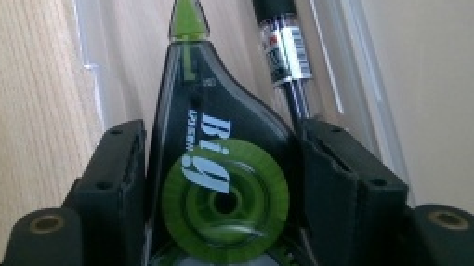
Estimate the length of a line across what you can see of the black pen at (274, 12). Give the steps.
True size ≈ 1.1 cm
Edge pixels: (257, 17), (295, 8)
Size in pixels = √((295 − 257)² + (17 − 8)²) = 39 px
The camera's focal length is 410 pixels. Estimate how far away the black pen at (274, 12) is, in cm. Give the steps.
Distance from the camera = focal length × true size ÷ size in pixels = 410 × 1.1 ÷ 39 = 11.6 cm
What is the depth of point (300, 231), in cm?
8.6
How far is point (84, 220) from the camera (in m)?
0.070
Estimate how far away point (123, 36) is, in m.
0.133
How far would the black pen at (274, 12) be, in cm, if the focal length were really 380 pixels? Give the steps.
Distance from the camera = focal length × true size ÷ size in pixels = 380 × 1.1 ÷ 39 = 10.7 cm
